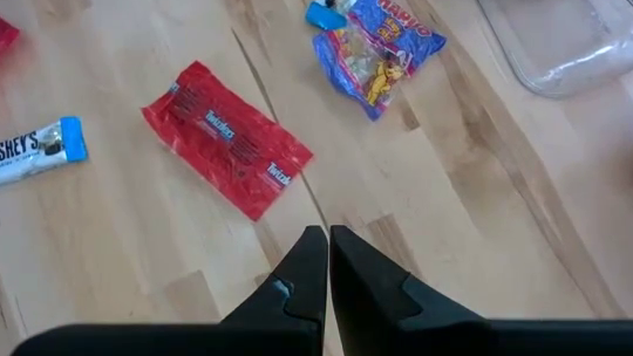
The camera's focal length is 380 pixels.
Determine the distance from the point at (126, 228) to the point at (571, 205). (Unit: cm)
From the point at (126, 228) to the point at (571, 205) it is 29.7 cm.
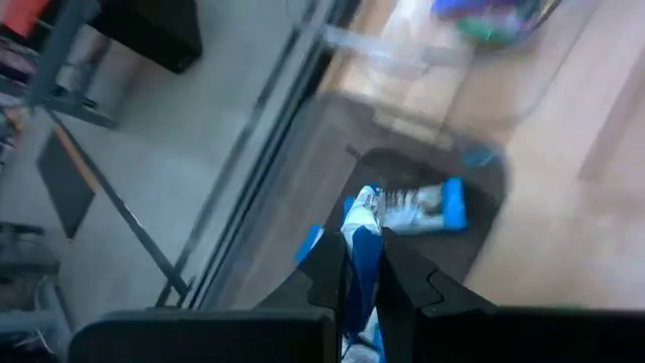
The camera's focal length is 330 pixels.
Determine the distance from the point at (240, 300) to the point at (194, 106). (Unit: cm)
From the point at (240, 300) to the point at (194, 106) it is 192.7 cm.
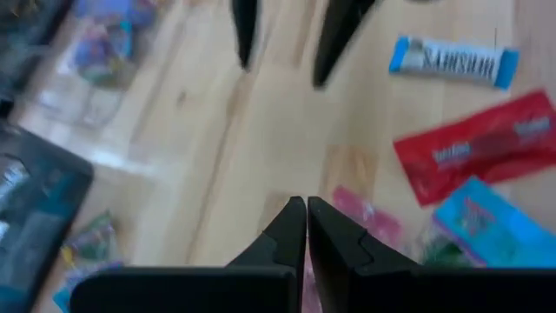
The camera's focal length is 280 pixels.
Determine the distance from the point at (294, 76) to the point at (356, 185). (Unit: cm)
From the point at (294, 76) to the point at (356, 185) it is 12.5 cm.
